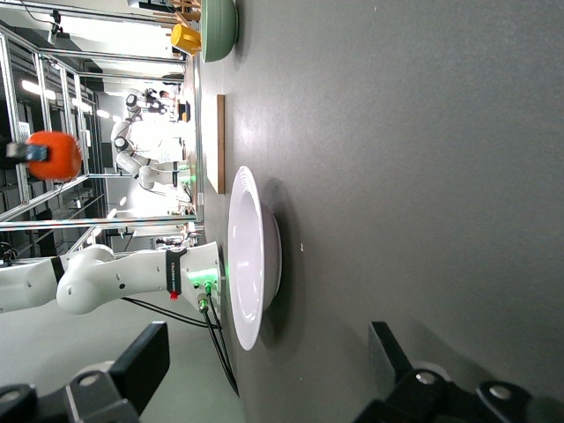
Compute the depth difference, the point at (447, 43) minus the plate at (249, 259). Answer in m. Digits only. -0.336
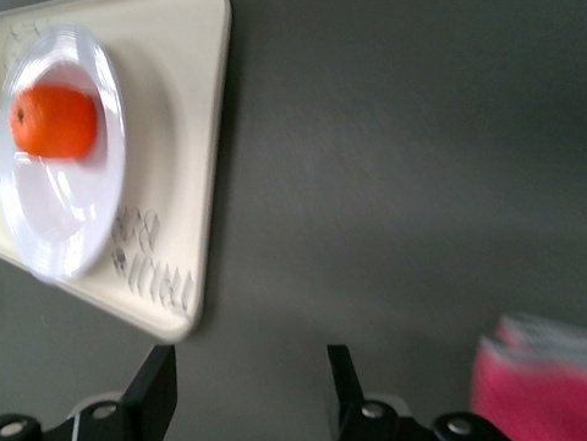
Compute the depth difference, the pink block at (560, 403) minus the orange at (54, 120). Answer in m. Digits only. -0.174
